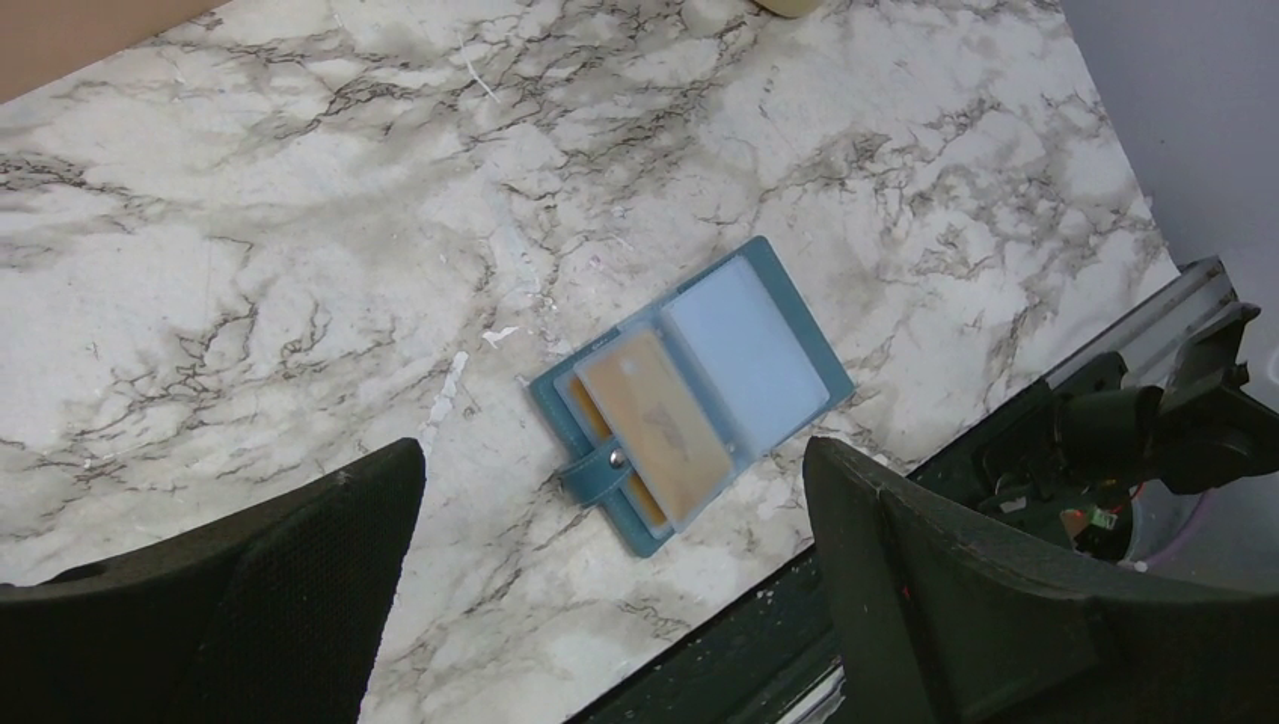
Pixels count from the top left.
How long is it, the tan credit card at (x=656, y=430), in centimeters? Answer in JSON. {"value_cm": 9.2}
Guess how far the tan credit card at (x=656, y=430) is from the lens. Use centimeters. Answer in JSON. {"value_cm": 32.0}
